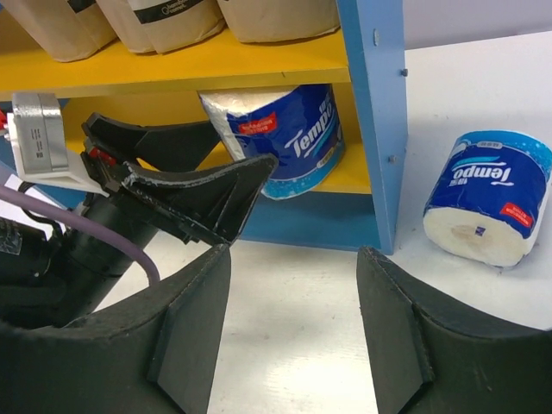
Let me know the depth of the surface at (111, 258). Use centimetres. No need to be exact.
29cm or so.

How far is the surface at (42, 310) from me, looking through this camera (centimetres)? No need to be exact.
That's 28cm.

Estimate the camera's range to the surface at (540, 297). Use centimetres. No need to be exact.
Maybe 37cm.

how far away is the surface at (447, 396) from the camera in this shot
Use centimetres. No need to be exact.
About 6cm from the camera.

